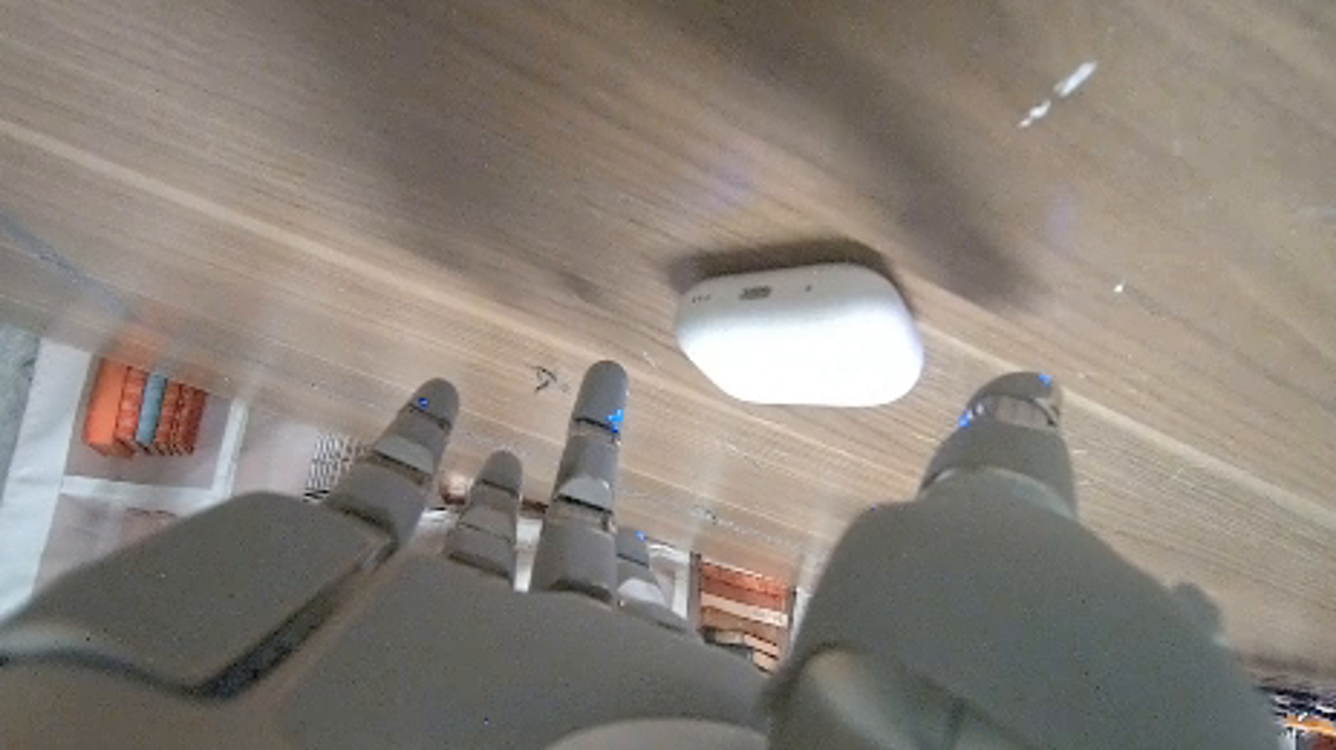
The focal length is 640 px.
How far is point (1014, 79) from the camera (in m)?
0.096
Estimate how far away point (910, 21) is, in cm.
9.3
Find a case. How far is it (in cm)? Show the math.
Location: (797, 336)
Edges: (676, 334), (919, 334)
Apparent span = 919 - 676 = 243 px
Physical span: about 5.9 cm
Depth = focal length * physical span / apparent span = 640 * 5.9 / 243 = 15.5 cm
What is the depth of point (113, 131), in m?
0.193
